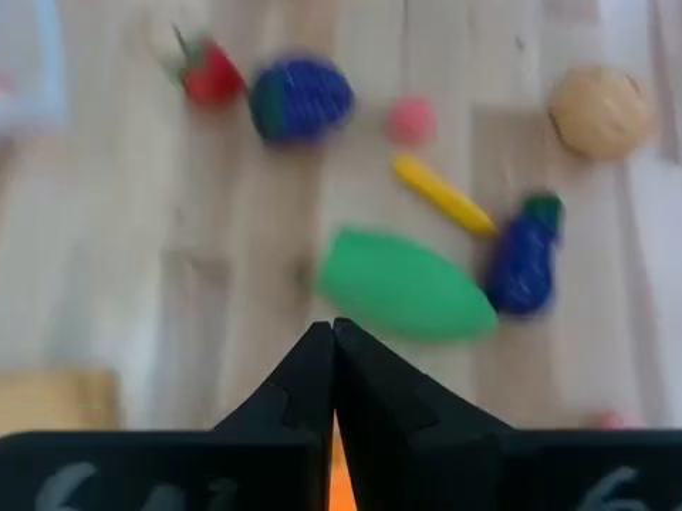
[request] Do the fingers need to come up or go down in the wrist cam's view to aim at the tan potato?
[reply] up
[request] How far left or right of the fingertips is the tan potato? [millimeters] A rough figure will do.
[reply] right 163
[request] distance camera the tan potato
[millimeters] A rough figure will do. Digits only.
[reply] 251
